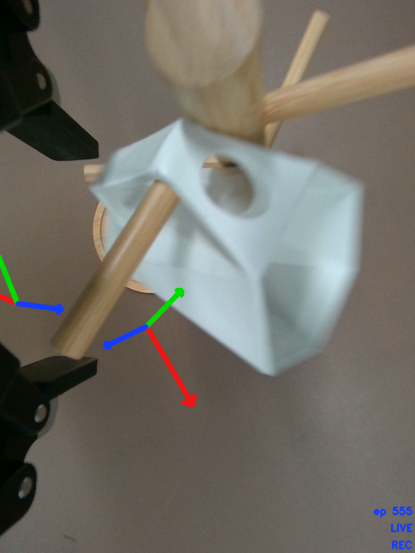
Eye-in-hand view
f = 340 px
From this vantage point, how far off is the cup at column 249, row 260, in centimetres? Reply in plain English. 11.0 cm or so.
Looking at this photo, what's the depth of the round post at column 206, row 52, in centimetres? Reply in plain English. Roughly 6.8 cm from the viewpoint.
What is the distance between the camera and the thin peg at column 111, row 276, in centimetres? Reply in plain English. That's 9.3 cm.
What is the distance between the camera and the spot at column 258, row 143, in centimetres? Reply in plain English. The spot at column 258, row 143 sits about 12.9 cm away.
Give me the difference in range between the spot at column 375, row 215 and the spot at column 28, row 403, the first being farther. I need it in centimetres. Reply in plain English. Roughly 23.3 cm farther from the camera.
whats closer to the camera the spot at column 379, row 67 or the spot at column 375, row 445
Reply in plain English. The spot at column 379, row 67 is closest.
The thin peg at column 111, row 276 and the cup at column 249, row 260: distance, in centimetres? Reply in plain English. They're about 4.4 cm apart.
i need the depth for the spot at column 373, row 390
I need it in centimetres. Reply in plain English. Close to 35.0 cm.
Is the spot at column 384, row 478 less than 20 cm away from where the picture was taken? no
